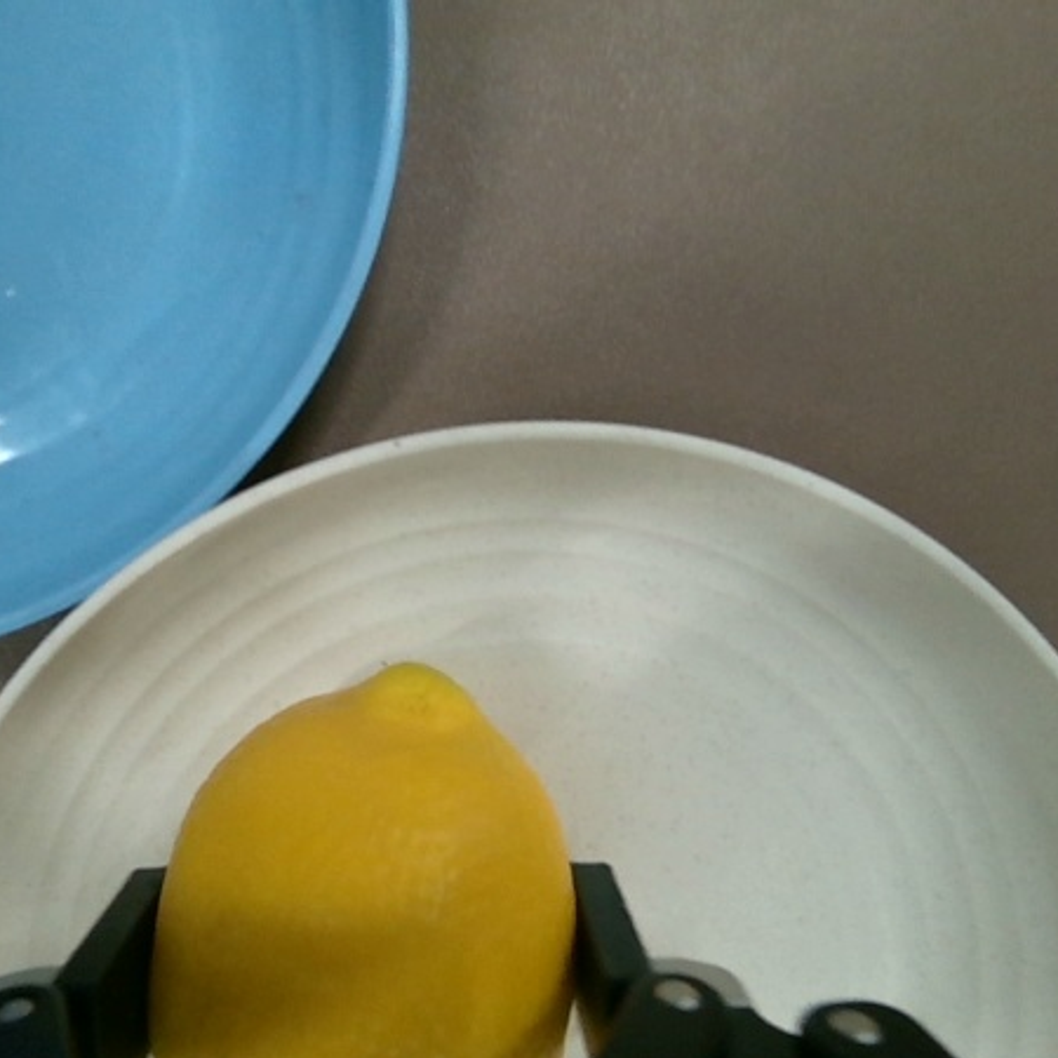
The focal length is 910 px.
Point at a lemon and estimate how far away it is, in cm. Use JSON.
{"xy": [365, 934], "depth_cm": 11.5}
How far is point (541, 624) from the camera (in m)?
0.170
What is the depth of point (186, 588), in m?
0.150
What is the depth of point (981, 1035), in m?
0.169
